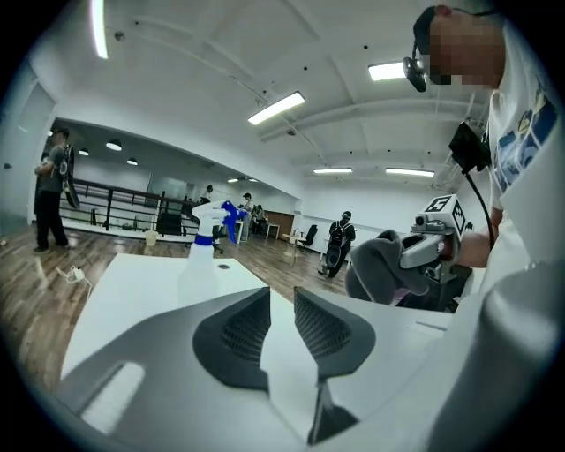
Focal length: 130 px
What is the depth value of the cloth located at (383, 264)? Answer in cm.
17.4 cm
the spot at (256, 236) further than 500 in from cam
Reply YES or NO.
NO
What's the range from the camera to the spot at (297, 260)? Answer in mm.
3586 mm
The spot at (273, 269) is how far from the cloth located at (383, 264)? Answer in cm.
263.5 cm
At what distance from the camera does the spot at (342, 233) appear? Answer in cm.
256.8 cm
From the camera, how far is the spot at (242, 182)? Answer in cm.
548.3 cm
